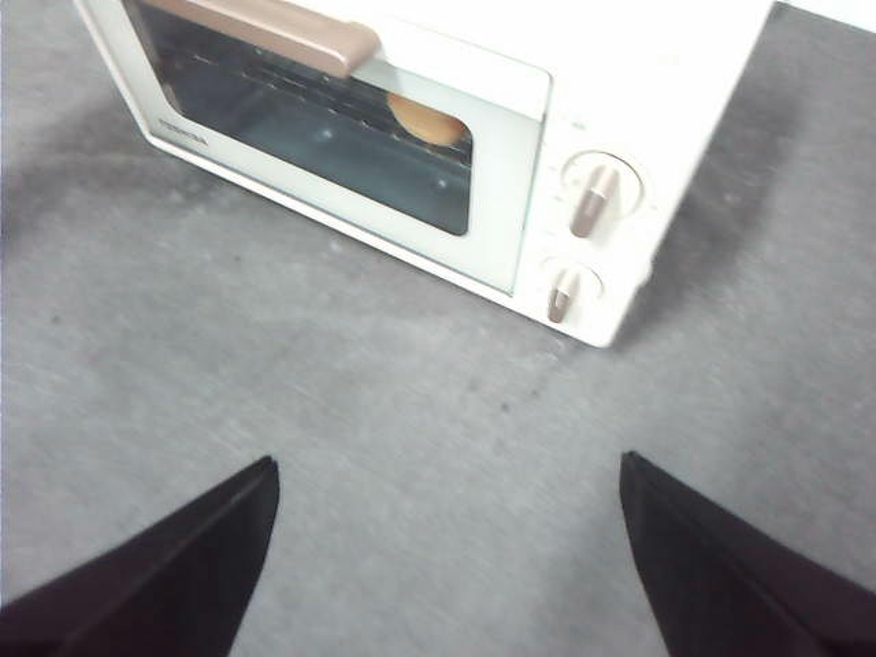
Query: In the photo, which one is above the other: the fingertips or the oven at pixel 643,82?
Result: the oven at pixel 643,82
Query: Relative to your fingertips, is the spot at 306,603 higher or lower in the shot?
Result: lower
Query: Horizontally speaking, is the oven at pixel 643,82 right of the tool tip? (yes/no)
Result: yes
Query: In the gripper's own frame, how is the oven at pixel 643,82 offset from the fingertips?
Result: 73 mm right; 73 mm up; 149 mm forward
